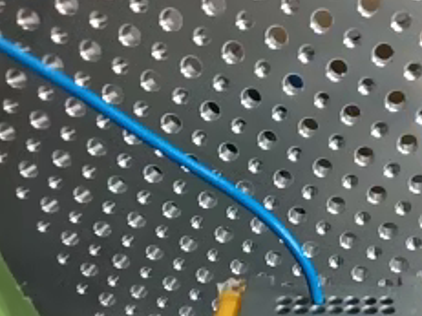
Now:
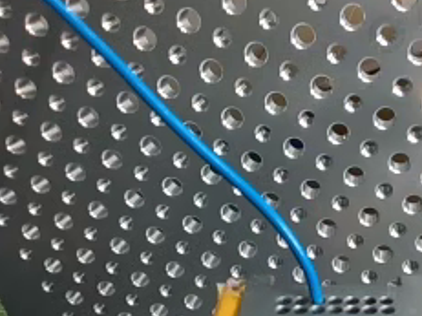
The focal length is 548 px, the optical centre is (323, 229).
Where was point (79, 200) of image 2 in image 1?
[77, 136]
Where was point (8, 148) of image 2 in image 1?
[7, 82]
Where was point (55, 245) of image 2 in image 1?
[52, 184]
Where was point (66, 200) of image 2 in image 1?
[64, 136]
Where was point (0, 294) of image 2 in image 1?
out of view
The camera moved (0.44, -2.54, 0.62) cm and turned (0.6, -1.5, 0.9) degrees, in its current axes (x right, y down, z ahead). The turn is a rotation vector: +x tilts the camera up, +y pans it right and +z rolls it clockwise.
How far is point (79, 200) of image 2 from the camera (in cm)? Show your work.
Same point in image 1: (77, 136)
Lens distortion: small
Corrected for the turn = (77, 136) rotated by (-0.6, 1.5, -0.9) degrees = (93, 147)
Disparity in y = 147 - 200 = -53 px
Pixels from centre = 147 - 229 = -82 px
Depth = (focal length * move down - pixels from centre * move ahead) / disparity = (548 * (-2.54) - (-82) * 0.62) / (-53) = (-1391.92 - (-50.84)) / (-53) = -1341.08 / (-53) = 25.3 cm
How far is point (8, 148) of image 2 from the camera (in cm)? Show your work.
Same point in image 1: (7, 82)
Lens distortion: small
Corrected for the turn = (7, 82) rotated by (-0.6, 1.5, -0.9) degrees = (24, 95)
Disparity in y = 95 - 148 = -53 px
Pixels from centre = 95 - 229 = -134 px
Depth = (focal length * move down - pixels from centre * move ahead) / disparity = (548 * (-2.54) - (-134) * 0.62) / (-53) = (-1391.92 - (-83.08)) / (-53) = -1308.84 / (-53) = 24.7 cm
